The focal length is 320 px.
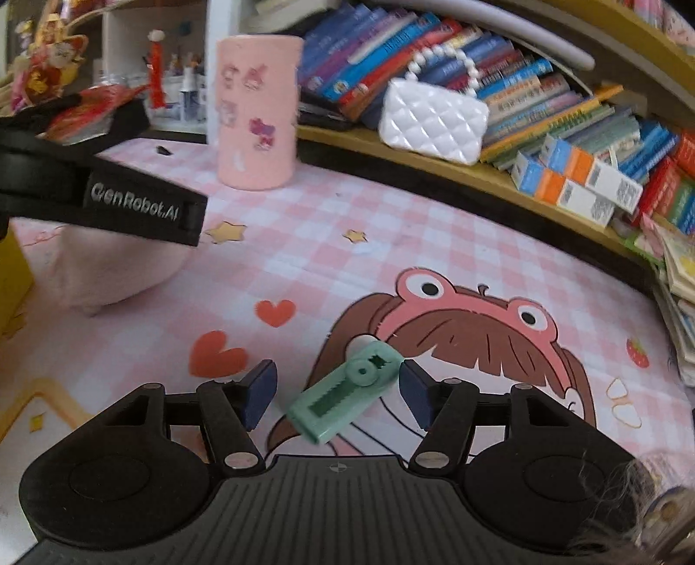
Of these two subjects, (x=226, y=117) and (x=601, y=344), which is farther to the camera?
(x=226, y=117)

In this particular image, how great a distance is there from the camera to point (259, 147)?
290 millimetres

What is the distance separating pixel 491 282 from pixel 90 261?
0.966 ft

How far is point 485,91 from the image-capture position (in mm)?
323

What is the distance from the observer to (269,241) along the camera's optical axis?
0.26 meters

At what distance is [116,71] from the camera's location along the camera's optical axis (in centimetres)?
48.0

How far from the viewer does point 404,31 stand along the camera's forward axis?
1.040 ft

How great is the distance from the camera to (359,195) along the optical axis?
13.40 inches

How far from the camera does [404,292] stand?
23.0 centimetres

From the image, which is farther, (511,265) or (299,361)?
(511,265)

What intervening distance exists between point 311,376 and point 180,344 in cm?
7.9

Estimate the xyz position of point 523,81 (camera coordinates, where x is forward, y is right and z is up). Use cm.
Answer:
(29.5, 23.5, 26.1)

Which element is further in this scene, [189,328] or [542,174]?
[542,174]

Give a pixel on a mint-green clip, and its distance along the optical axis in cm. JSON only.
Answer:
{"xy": [343, 393], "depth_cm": 14.8}

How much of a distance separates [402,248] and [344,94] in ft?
0.89

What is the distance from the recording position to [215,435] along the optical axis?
64mm

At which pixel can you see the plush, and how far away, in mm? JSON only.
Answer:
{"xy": [117, 274], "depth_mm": 163}

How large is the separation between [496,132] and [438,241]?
0.20 m

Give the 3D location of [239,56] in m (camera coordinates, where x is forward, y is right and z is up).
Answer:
(0.230, -0.089, 0.212)
